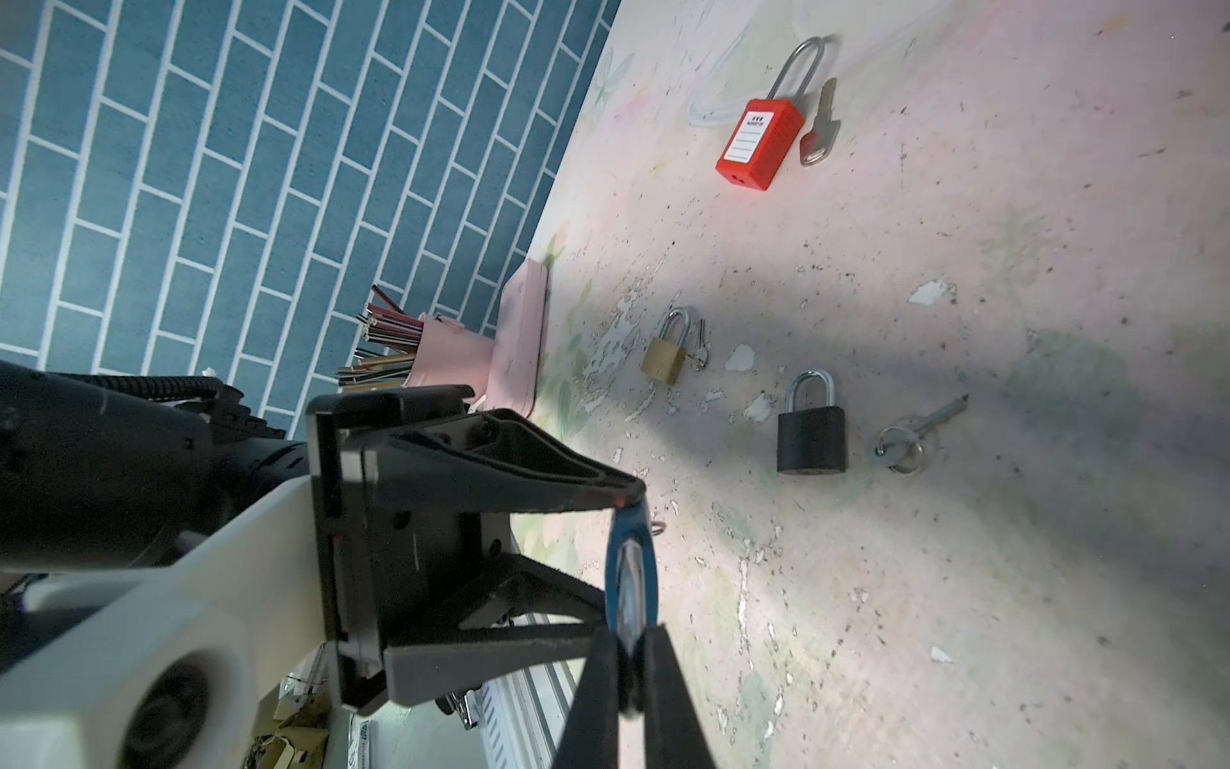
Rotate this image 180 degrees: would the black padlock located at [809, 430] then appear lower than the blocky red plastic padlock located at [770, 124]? No
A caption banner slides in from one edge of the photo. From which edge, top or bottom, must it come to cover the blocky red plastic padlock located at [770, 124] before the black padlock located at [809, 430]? Top
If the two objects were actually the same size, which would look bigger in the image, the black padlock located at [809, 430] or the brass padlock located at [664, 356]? The black padlock
